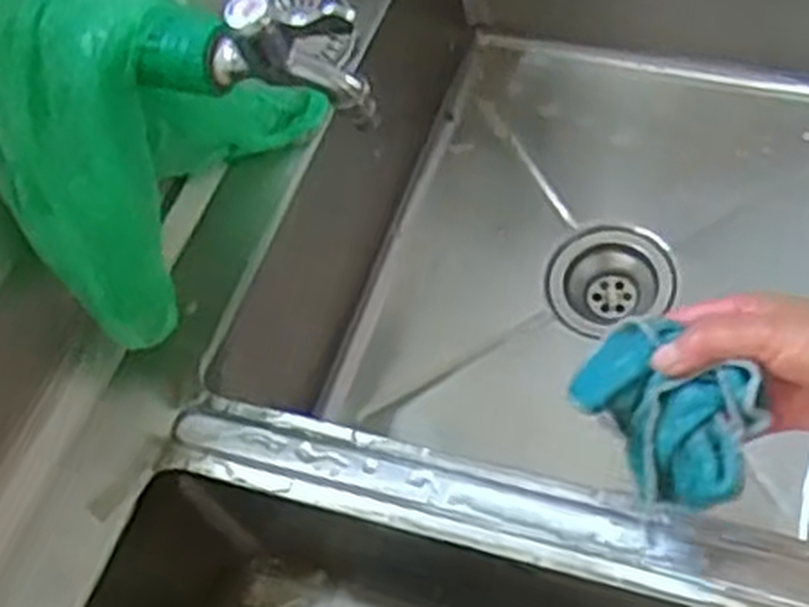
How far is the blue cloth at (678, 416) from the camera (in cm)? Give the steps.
Edges: (569, 397), (762, 397)
Real span ≈ 9.4 cm
Apparent span = 762 - 569 = 193 px
Focal length ≈ 1040 px
Distance = focal length · real span / apparent span = 1040 · 9.4 / 193 = 50.7 cm
